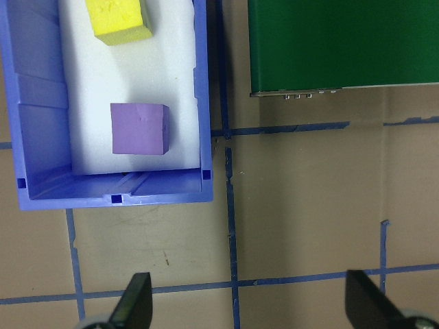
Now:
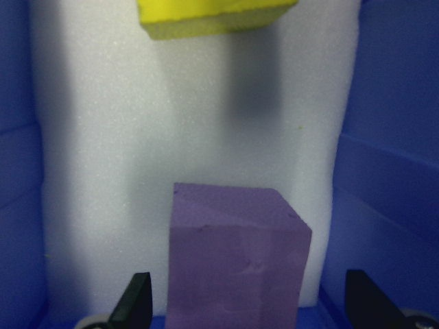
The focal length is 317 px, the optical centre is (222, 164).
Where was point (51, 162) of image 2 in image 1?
[70, 100]
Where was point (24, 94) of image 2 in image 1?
[59, 71]
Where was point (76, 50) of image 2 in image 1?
[79, 52]
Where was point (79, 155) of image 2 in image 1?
[82, 96]
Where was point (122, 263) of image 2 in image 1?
[103, 147]
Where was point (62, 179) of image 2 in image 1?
[75, 107]
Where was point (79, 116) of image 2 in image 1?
[81, 79]
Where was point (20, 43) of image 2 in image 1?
[58, 51]
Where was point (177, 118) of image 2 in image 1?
[122, 77]
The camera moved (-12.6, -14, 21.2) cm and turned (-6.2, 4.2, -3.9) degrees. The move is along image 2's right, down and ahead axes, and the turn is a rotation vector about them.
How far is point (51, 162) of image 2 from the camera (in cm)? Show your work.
Same point in image 1: (70, 100)
Lens distortion: small
Without the rotation = (70, 100) rotated by (6.2, -4.2, 3.9) degrees = (41, 48)
Disparity in y = 48 − 162 = -114 px
Pixels from centre = 48 − 164 = -116 px
Depth = (focal length × move down − pixels from centre × move ahead) ÷ disparity = (317 × (-14) − (-116) × 21.2) ÷ (-114) = (-4438 − (-2459.2)) ÷ (-114) = -1978.8 ÷ (-114) = 17.4 cm
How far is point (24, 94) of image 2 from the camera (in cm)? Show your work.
Same point in image 1: (59, 71)
Lens distortion: small
Without the rotation = (59, 71) rotated by (6.2, -4.2, 3.9) degrees = (29, 15)
Disparity in y = 15 − 94 = -79 px
Pixels from centre = 15 − 164 = -149 px
Depth = (focal length × move down − pixels from centre × move ahead) ÷ disparity = (317 × (-14) − (-149) × 21.2) ÷ (-79) = (-4438 − (-3158.8)) ÷ (-79) = -1279.2 ÷ (-79) = 16.2 cm
